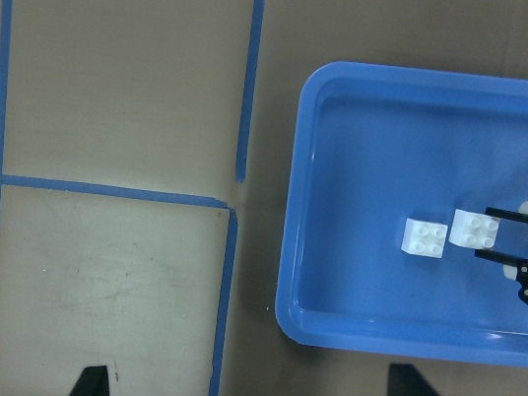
1. Sideways adjustment for the tray located at 297,264?
About 7.0 cm to the right.
2. Give the along-axis distance from the fingertip plane to the tray located at 297,264.
About 29.7 cm.
